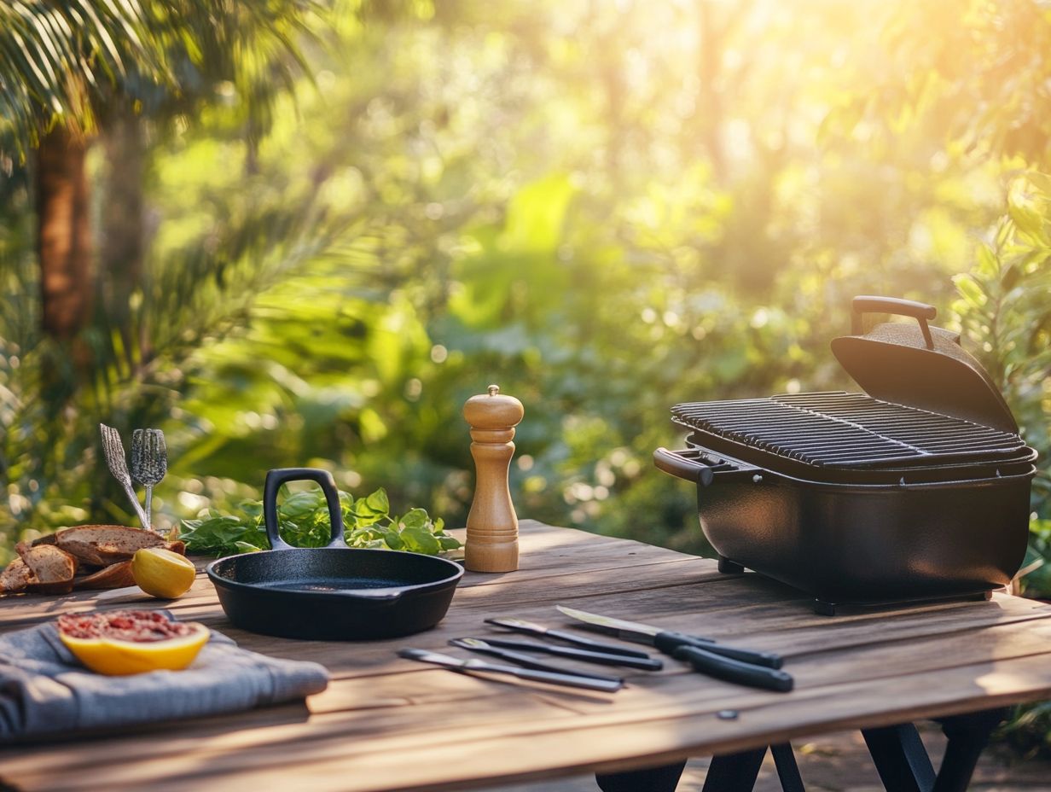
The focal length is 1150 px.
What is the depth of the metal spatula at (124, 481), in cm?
231.6
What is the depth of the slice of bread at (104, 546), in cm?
225.8
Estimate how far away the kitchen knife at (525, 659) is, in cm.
165.7
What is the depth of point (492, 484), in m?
2.289
